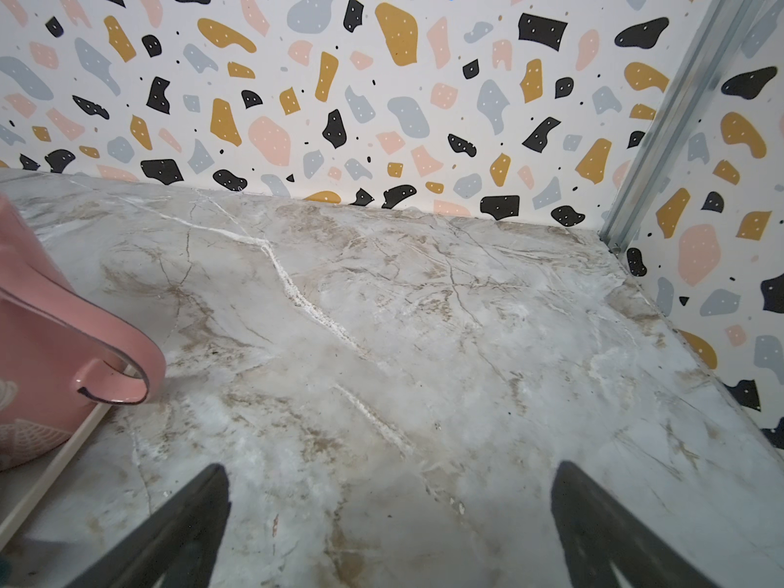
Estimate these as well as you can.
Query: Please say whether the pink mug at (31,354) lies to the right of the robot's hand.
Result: no
